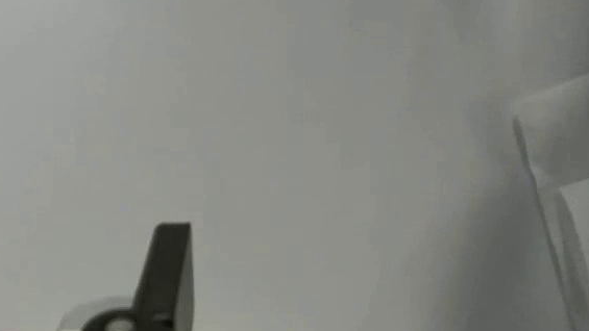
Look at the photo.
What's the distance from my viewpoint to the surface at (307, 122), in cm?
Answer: 32.2
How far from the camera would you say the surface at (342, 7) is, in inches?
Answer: 12.3
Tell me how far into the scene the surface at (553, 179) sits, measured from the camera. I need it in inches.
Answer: 13.2
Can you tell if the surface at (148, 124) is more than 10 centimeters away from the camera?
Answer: Yes.
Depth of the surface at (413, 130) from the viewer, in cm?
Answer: 32.6
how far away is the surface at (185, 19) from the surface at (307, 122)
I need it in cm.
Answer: 6.6
